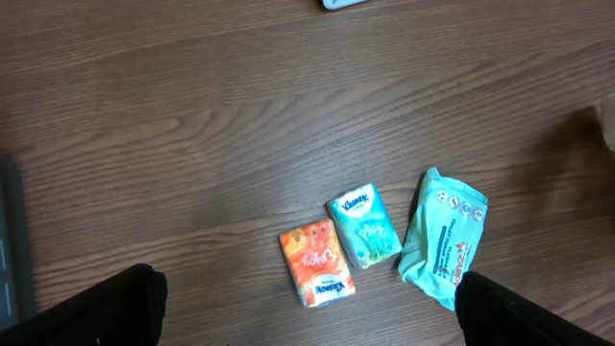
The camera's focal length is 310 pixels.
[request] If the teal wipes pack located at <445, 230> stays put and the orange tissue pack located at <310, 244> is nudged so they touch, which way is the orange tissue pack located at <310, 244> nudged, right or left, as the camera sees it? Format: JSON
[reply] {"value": "right"}
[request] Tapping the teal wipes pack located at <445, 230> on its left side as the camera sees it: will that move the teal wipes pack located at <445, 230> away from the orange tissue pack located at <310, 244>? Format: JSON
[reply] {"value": "yes"}
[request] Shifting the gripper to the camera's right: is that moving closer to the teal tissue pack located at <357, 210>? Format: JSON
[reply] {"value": "yes"}
